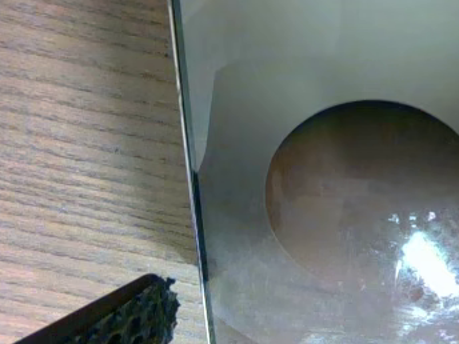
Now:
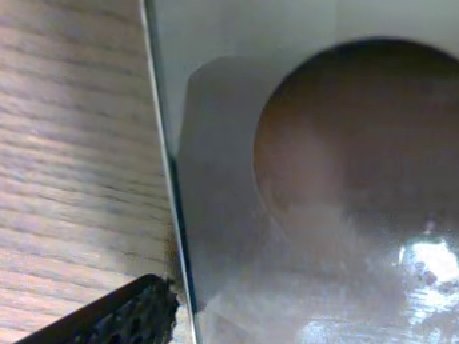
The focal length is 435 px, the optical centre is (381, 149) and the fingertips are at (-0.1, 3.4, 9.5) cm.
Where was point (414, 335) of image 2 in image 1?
out of view
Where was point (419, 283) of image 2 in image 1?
[406, 300]
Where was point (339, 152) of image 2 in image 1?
[338, 189]
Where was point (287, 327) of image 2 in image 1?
[291, 339]
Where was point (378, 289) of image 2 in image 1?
[370, 305]
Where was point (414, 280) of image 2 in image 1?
[401, 298]
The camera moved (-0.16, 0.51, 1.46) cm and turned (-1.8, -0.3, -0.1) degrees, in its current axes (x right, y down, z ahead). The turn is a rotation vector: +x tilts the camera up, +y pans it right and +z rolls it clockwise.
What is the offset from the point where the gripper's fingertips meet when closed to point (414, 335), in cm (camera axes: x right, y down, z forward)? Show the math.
Match in image 1: out of view, so can't triangulate
Depth by eye ≈ 9.4 cm
Right of the camera = (x - centre x) · depth / focal length = (414 - 381) · 9.4 / 435 = 0.7 cm
Down from the camera = (y - centre y) · depth / focal length = (335 - 149) · 9.4 / 435 = 4.0 cm
Offset = (right, down, depth) - fingertips = (0.7, 4.0, 9.4) - (-0.1, 3.4, 9.5) = (0.8, 0.6, -0.1) cm
Would the fingertips close on that exact spot? yes
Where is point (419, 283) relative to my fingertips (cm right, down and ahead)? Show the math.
Match in image 1: (406, 300)
Lens distortion: small, but the point shifts too little to triangulate reliably
Depth by eye ≈ 8.8 cm
Right of the camera = (x - centre x) · depth / focal length = (419 - 381) · 8.8 / 435 = 0.8 cm
Down from the camera = (y - centre y) · depth / focal length = (283 - 149) · 8.8 / 435 = 2.7 cm
Offset = (right, down, depth) - fingertips = (0.8, 2.7, 8.8) - (-0.1, 3.4, 9.5) = (0.9, -0.7, -0.7) cm
Would the fingertips close on that exact spot? yes
